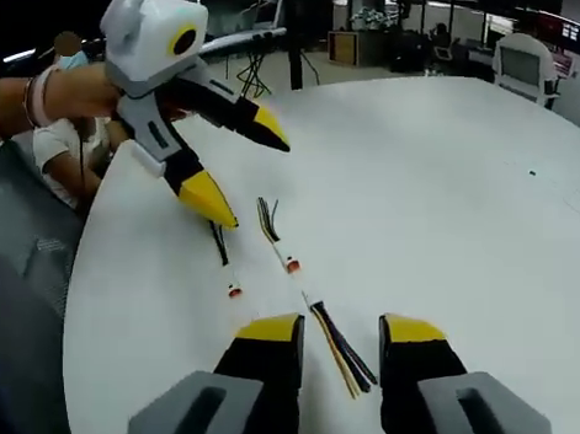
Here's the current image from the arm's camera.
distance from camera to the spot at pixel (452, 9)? 272.0 centimetres.
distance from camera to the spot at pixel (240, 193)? 27.8 centimetres.
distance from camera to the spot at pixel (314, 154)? 32.5 centimetres.
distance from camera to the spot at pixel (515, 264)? 15.7 centimetres.
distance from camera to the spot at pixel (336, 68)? 376.1 centimetres.
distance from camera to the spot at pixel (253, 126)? 22.2 centimetres.
